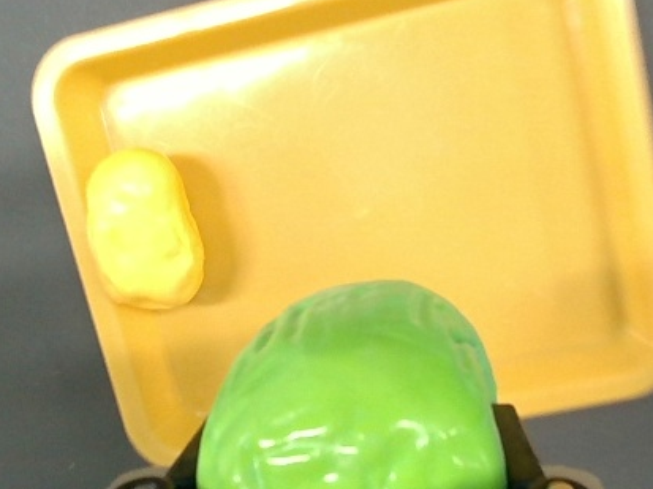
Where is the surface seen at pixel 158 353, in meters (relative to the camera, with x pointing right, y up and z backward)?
(-0.103, -0.067, -0.394)

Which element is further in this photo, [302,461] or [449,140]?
[449,140]

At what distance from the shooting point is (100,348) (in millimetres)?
407

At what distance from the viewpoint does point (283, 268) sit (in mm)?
379

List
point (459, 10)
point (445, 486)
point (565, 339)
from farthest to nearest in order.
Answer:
point (565, 339) > point (459, 10) > point (445, 486)

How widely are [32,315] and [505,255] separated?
300 mm

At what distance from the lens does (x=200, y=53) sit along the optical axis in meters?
0.356

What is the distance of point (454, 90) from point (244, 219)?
0.146m

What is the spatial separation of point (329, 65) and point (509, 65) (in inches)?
4.09

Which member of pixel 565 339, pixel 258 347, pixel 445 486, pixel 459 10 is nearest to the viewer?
pixel 445 486

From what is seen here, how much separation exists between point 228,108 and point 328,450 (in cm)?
28.8

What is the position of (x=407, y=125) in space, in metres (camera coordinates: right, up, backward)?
(0.047, 0.069, -0.353)

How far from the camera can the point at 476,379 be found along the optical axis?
13.1 cm

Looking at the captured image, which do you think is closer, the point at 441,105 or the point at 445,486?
the point at 445,486

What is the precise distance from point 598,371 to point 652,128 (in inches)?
5.68

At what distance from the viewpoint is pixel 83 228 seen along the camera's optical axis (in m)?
0.350

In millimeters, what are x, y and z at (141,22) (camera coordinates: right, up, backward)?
(-100, 121, -341)

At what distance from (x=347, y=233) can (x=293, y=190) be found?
41 mm

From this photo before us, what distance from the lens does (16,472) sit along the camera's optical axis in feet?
1.420

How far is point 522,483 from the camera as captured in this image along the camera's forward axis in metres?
0.117

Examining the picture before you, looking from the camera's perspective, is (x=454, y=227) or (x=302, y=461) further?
(x=454, y=227)

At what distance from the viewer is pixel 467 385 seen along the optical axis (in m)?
0.122

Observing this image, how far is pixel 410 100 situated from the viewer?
350 millimetres
